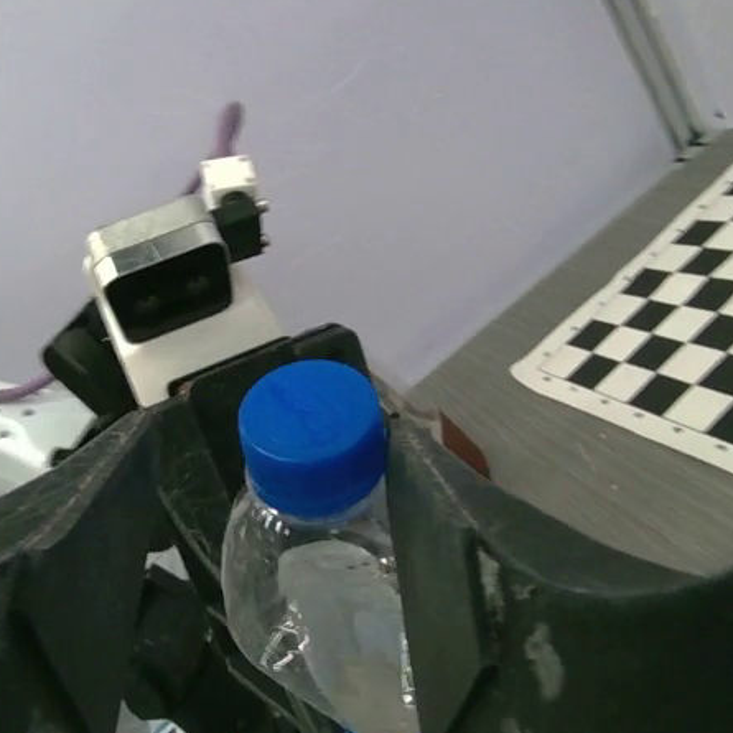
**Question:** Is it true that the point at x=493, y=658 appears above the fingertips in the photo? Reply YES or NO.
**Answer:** NO

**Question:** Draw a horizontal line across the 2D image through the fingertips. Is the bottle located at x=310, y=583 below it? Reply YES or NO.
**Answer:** YES

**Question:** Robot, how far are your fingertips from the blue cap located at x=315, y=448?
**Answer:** 0.7 in

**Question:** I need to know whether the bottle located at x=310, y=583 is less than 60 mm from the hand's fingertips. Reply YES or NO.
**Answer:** YES

